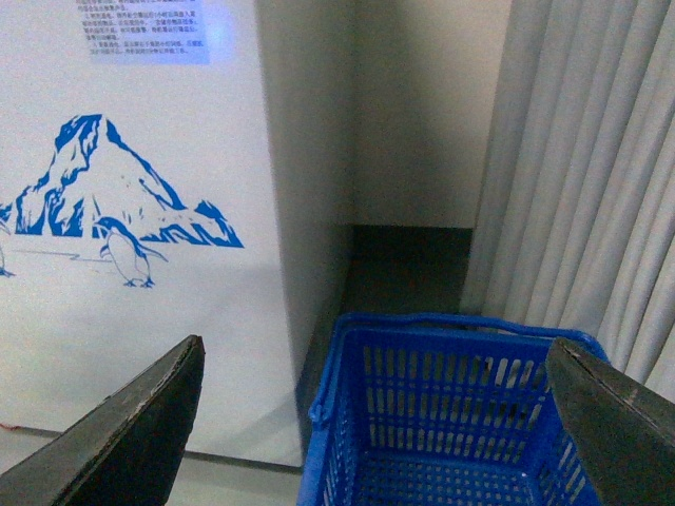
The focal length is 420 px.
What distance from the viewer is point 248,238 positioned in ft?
1.341

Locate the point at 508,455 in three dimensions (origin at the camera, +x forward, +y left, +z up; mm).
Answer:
(619, -254, -294)

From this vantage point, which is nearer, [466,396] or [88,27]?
[88,27]

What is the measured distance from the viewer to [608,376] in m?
0.083

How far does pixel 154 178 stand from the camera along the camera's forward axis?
38.4 centimetres

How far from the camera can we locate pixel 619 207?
44.6cm

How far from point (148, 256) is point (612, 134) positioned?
514 mm

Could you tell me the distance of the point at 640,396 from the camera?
0.077 m

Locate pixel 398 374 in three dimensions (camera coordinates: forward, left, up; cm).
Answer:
(57.2, -8.2, -15.9)

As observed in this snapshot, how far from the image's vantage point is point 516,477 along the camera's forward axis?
1.994 feet

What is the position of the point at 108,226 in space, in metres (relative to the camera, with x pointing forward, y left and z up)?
(0.422, 0.232, 0.032)

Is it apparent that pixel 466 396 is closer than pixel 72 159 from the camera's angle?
No

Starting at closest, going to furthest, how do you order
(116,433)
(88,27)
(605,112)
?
1. (116,433)
2. (88,27)
3. (605,112)

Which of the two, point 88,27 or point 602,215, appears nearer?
point 88,27

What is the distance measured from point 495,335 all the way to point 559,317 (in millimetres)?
160

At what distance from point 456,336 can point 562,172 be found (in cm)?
26.0

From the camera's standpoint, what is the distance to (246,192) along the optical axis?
381 mm

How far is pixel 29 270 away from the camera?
18.54 inches

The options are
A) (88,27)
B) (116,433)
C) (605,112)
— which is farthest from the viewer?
(605,112)

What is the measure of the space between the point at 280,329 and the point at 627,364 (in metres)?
0.394

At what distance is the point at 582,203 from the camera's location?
0.509 m

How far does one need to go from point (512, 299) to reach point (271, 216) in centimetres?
50.1

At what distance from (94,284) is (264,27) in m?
0.335
